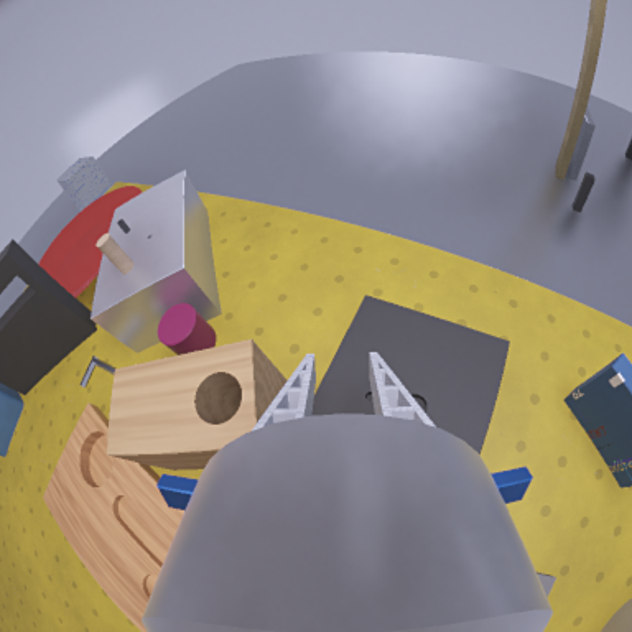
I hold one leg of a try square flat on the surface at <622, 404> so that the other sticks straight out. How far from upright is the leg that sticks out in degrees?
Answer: 90
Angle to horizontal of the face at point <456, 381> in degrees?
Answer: 0
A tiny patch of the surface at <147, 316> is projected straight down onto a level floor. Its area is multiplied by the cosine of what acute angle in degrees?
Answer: 90
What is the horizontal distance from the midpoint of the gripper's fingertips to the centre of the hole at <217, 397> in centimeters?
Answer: 6.2
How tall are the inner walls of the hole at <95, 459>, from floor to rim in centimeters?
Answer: 1.2
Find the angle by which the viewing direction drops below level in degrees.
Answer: 57
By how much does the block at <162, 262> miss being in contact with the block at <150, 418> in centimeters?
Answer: 6.1
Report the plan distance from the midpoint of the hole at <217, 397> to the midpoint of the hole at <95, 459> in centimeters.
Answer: 15.6
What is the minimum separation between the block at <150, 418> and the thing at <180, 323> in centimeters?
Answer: 3.0
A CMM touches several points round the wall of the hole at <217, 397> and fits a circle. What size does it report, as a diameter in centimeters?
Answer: 2.7
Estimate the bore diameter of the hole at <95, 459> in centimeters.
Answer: 4.8
